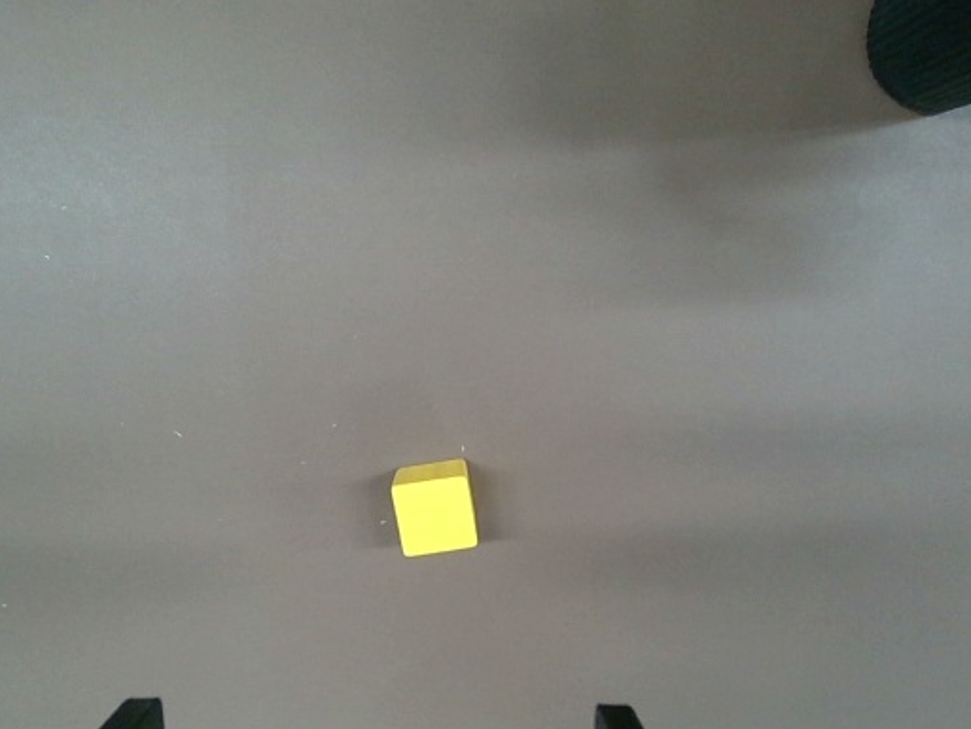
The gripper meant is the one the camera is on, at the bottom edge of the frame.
fingers to the yellow block at pixel (432, 495) forward along the tool axis - 31 cm
the yellow block at pixel (432, 495) left or right of hand - right
